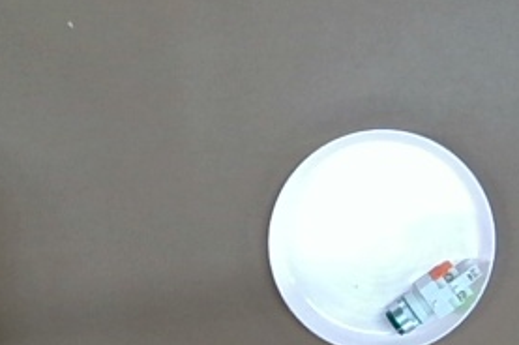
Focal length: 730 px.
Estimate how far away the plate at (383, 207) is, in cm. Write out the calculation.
Physical size ≈ 18.5 cm
Edge pixels: (268, 241), (493, 241)
Size in pixels = 493 - 268 = 225 px
Distance = focal length * physical size / size in pixels = 730 * 18.5 / 225 = 60.0 cm
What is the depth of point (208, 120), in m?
0.601
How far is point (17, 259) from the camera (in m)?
0.620
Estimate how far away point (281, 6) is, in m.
0.587
